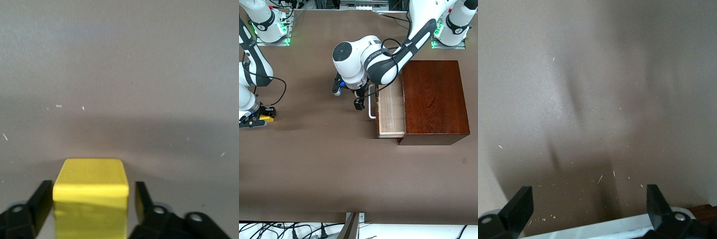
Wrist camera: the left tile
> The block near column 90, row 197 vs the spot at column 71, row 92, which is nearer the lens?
The block near column 90, row 197
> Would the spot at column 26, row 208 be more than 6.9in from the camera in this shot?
No
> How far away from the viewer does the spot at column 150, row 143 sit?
Approx. 0.173m
